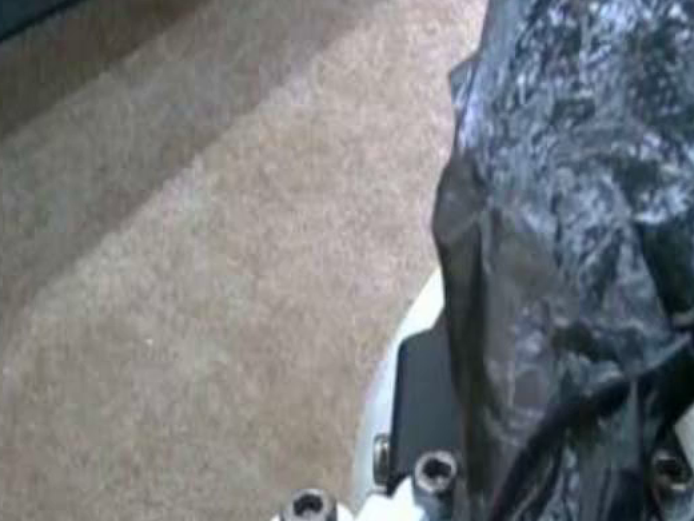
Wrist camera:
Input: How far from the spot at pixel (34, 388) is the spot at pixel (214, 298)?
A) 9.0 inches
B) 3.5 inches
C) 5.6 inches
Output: C)
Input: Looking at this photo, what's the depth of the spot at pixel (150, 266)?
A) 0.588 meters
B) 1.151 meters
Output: A)
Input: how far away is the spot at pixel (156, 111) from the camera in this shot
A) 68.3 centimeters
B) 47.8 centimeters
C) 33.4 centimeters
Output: A)
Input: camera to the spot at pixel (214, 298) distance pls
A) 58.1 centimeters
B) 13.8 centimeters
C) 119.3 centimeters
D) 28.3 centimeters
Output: A)
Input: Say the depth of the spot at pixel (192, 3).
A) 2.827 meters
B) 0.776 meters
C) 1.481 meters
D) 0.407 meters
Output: B)
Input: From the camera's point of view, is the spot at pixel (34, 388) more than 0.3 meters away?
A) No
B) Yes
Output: B)
